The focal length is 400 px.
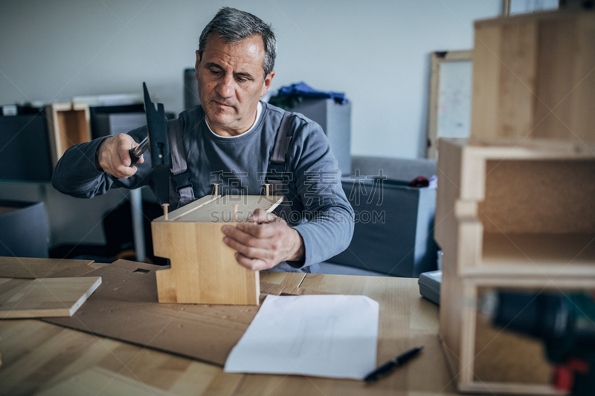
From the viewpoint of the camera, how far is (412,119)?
7.98ft

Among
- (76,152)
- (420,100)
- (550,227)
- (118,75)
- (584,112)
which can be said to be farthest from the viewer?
(118,75)

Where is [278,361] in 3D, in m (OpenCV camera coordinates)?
(-0.03, 0.26, 0.63)

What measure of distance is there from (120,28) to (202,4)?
67 cm

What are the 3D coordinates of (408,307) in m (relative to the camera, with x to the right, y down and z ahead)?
(0.23, 0.23, 0.82)

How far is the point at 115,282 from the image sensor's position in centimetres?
93

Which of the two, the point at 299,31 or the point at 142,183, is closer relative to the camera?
the point at 142,183

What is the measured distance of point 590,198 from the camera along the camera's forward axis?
0.68m

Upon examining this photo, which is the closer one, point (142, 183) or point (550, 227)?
point (550, 227)

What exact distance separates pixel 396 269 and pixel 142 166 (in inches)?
47.4

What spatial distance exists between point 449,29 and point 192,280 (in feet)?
7.04

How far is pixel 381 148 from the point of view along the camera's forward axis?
8.28 feet

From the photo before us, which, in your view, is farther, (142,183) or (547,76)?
(142,183)

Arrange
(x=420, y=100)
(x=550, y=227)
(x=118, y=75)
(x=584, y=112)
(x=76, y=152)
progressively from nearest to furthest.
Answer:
(x=584, y=112) → (x=550, y=227) → (x=76, y=152) → (x=420, y=100) → (x=118, y=75)

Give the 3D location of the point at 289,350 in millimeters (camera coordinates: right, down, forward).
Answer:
(-13, 252, 655)

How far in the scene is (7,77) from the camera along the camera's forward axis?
10.2ft

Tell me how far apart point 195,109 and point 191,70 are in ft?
3.99

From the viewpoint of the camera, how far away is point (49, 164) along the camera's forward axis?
249 centimetres

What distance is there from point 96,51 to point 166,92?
0.62 metres

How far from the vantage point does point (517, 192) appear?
0.70 metres

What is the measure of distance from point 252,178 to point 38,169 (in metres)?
1.91

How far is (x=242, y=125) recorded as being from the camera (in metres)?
1.33

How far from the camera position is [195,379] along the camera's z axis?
0.59 metres
